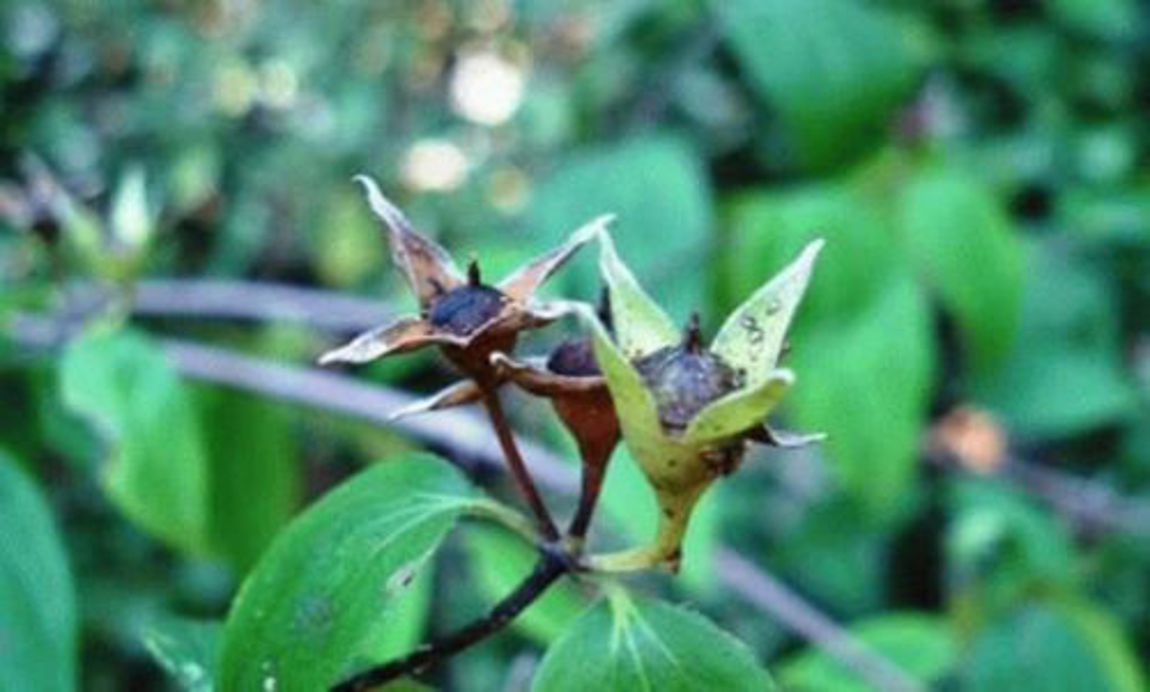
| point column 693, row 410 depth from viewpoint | 191 mm |
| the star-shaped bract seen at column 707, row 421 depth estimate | 189 mm |
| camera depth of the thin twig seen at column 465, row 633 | 200 mm |
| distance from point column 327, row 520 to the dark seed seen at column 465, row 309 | 19 mm |
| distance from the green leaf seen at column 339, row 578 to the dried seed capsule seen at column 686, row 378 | 28 mm |
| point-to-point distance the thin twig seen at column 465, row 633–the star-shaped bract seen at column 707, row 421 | 23 mm |
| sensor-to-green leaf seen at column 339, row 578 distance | 204 mm |
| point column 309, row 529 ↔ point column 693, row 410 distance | 32 mm |
